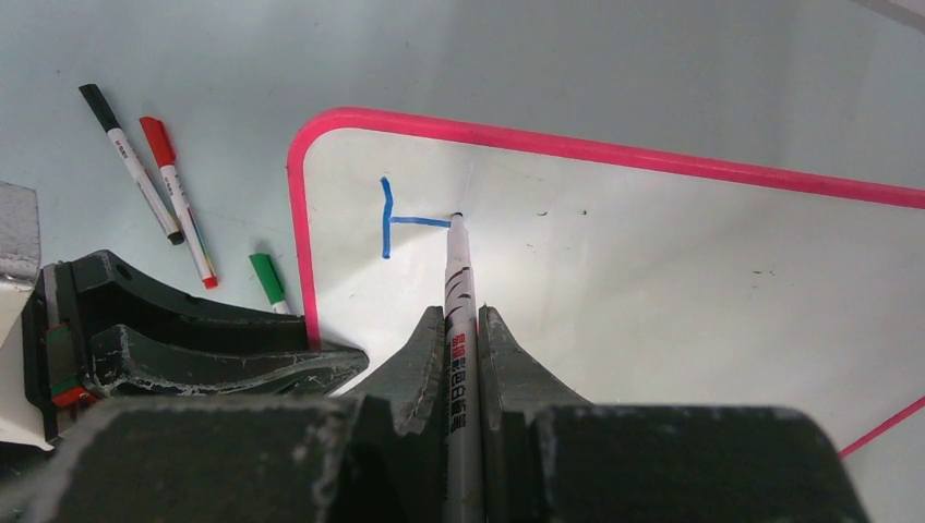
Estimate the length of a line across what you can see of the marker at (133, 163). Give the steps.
Physical size ≈ 14.2 cm
Endpoints: (86, 84), (180, 243)
Apparent size = √((180 - 86)² + (243 - 84)²) = 185 px
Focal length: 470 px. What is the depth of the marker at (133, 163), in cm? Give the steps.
Depth = focal length × physical size / apparent size = 470 × 14.2 / 185 = 36.1 cm
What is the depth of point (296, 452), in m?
0.03
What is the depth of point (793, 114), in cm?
42.4
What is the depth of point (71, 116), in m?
0.36
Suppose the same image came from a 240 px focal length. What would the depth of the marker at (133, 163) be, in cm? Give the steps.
Depth = focal length × physical size / apparent size = 240 × 14.2 / 185 = 18.4 cm
